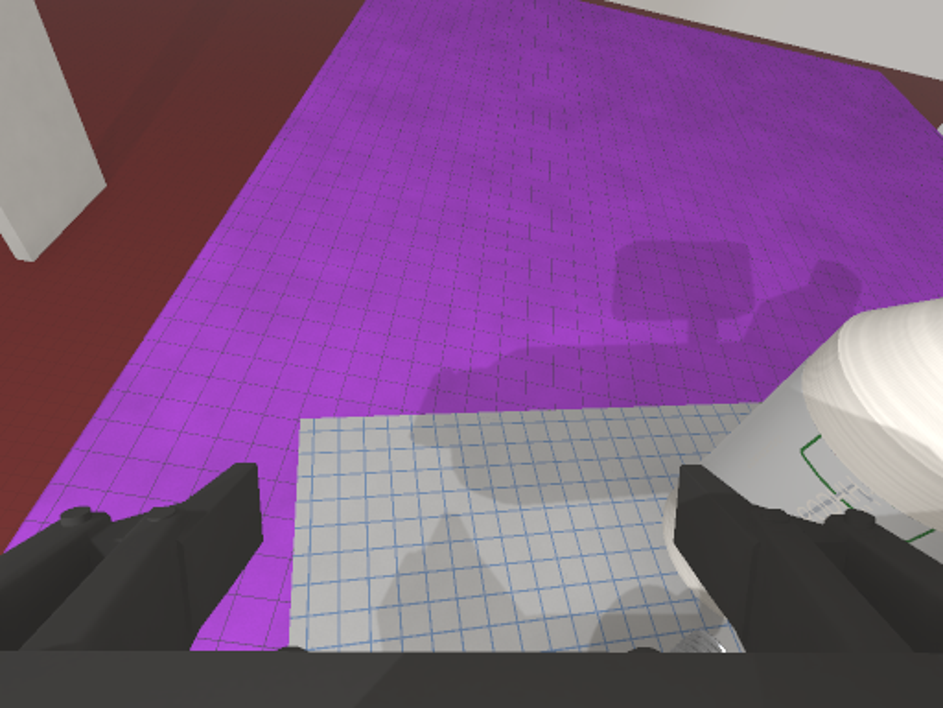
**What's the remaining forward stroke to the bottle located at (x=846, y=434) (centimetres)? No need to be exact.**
~2 cm

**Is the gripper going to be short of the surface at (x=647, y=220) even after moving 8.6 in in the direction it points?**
Yes

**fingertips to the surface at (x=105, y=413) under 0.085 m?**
No

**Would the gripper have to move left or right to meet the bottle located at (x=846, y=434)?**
Right

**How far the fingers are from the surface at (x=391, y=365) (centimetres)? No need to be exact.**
~15 cm

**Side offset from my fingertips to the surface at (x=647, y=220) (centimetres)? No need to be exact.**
13 cm to the right

